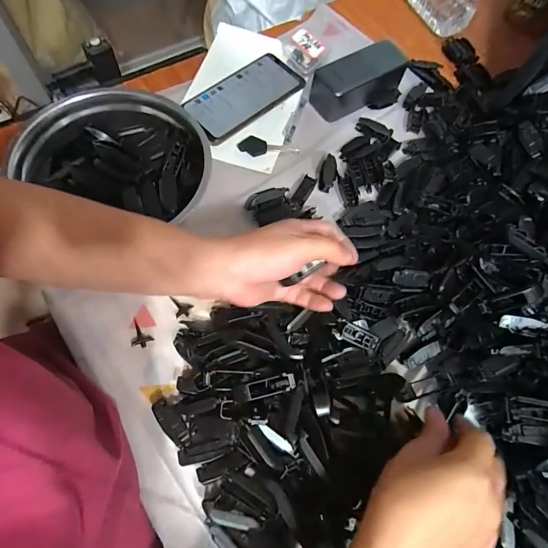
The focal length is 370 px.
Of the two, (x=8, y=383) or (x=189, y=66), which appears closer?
(x=8, y=383)

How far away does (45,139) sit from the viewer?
1.312 feet

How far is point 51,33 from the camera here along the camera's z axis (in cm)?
119.6

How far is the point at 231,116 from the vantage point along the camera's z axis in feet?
1.561

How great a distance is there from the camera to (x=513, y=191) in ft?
1.379

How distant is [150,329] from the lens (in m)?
0.379

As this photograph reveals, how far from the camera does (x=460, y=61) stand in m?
0.529

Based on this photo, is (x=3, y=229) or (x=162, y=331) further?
(x=162, y=331)

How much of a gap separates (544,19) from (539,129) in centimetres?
26.8

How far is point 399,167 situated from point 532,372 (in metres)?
0.270

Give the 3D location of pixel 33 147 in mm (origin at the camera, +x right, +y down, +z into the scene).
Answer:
(-259, -136, 393)

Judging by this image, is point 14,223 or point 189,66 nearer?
point 14,223

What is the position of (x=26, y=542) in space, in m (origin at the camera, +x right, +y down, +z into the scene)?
(-0.128, 0.139, 0.189)

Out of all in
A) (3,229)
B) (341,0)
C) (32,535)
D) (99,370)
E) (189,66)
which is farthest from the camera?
(341,0)

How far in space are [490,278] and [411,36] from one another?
0.424 meters

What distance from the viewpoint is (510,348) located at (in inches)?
13.25

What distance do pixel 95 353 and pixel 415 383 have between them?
1.077ft

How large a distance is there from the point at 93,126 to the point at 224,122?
155 millimetres

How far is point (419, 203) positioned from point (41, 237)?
38.7 cm

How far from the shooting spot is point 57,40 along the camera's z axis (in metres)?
1.212

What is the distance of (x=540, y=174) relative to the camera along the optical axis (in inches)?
16.44

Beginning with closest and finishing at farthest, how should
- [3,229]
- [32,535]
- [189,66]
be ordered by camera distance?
[32,535], [3,229], [189,66]

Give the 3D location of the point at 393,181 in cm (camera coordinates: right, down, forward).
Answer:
(14.9, -11.5, 45.3)
